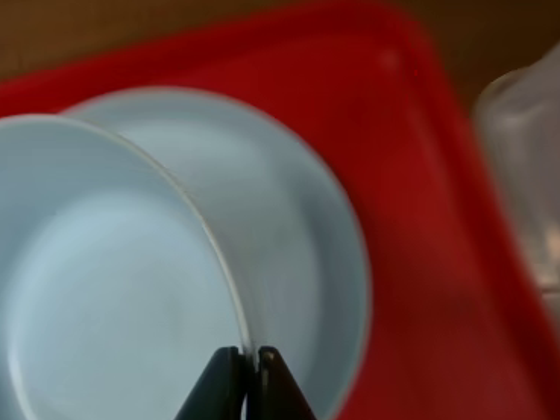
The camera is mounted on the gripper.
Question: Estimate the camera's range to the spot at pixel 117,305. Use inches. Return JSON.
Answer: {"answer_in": 5.1}

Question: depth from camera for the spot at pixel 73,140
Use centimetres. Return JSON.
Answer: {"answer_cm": 11.4}

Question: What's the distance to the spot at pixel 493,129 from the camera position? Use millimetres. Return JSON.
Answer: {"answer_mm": 264}

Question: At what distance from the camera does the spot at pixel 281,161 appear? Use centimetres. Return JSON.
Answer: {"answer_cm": 24.7}

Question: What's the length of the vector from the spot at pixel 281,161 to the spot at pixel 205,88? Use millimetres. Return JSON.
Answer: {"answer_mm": 55}

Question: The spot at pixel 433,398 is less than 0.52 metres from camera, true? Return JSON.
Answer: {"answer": true}

